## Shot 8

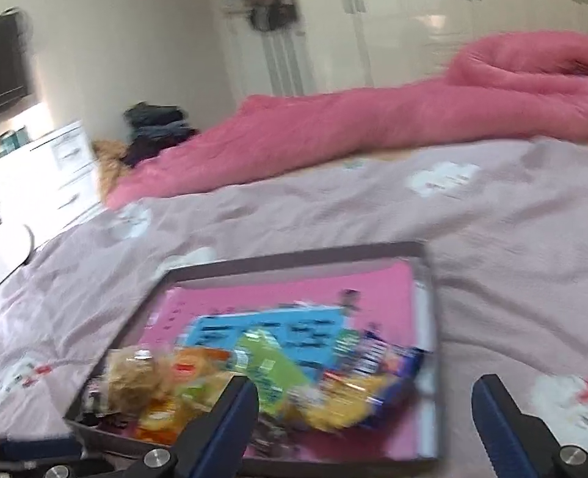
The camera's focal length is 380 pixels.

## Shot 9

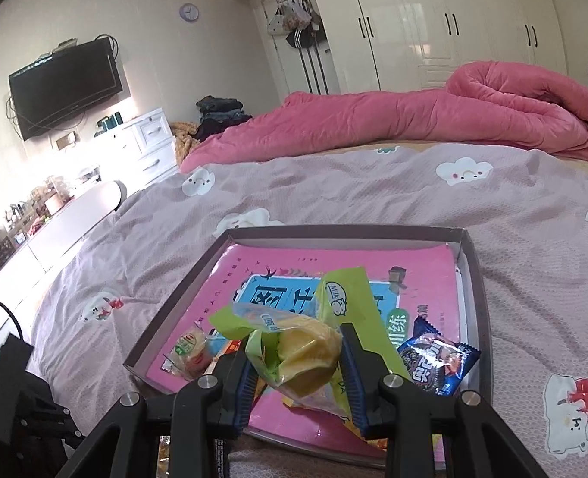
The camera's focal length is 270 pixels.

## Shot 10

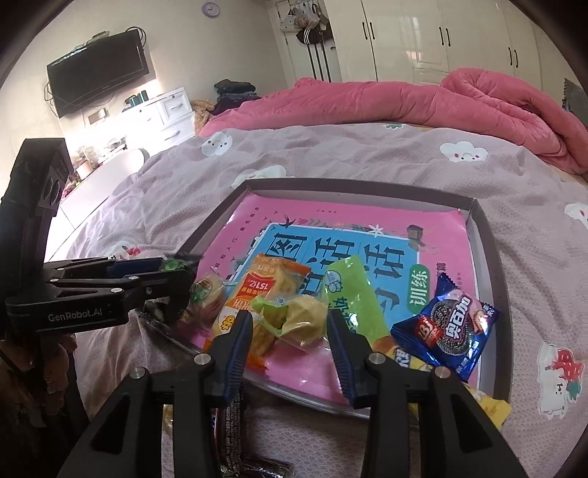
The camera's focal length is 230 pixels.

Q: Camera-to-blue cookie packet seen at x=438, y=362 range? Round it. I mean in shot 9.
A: About 14 cm.
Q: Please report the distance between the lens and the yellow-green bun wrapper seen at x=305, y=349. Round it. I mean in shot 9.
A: About 9 cm.
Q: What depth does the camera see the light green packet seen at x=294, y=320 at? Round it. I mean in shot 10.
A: About 14 cm.
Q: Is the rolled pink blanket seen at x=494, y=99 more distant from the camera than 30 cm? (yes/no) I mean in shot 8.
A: Yes.
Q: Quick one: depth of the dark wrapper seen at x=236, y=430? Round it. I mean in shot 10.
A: About 11 cm.
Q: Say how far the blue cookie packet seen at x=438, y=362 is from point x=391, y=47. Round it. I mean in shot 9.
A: About 264 cm.
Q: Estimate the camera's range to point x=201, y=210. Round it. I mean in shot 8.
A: About 62 cm.
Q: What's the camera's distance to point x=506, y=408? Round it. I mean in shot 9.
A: About 11 cm.
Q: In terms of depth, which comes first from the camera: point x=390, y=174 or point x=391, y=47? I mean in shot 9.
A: Point x=390, y=174.
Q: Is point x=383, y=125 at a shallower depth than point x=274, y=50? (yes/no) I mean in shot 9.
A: Yes.
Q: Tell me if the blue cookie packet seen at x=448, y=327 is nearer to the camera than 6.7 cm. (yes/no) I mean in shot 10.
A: No.
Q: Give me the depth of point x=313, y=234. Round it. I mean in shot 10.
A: About 24 cm.
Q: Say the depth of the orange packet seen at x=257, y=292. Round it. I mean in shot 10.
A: About 17 cm.
